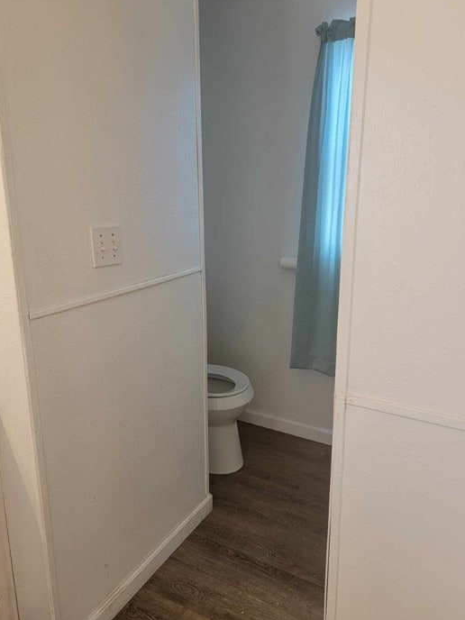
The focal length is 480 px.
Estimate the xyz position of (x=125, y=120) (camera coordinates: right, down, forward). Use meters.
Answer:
(-0.32, -0.56, 1.39)

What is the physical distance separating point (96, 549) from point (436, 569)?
0.99m

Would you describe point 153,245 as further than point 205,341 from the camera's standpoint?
No

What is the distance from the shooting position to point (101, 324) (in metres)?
1.40

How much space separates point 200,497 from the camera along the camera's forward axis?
6.69ft

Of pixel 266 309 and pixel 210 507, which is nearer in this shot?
pixel 210 507

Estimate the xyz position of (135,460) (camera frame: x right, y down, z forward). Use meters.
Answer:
(-0.33, 0.50, 1.62)

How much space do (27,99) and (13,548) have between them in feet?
4.08

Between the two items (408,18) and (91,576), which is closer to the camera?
(408,18)

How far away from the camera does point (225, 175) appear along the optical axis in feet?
8.59

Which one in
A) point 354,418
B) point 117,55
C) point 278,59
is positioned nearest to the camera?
point 354,418

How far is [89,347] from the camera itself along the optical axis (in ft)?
4.51

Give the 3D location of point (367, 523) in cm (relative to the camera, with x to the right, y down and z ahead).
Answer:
(31, 50, 113)

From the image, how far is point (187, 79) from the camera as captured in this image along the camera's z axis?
1.62m

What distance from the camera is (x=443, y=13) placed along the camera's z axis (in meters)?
0.84

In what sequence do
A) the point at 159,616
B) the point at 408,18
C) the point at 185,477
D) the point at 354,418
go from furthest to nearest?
the point at 185,477 > the point at 159,616 > the point at 354,418 > the point at 408,18

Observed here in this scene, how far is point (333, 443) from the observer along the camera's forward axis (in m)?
1.14

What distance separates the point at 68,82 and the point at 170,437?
122 centimetres

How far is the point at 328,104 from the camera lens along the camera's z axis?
84.7 inches

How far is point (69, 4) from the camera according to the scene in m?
1.18

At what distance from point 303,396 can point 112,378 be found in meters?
1.45

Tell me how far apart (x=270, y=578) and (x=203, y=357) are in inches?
33.0

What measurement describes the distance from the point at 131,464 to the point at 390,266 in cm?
109
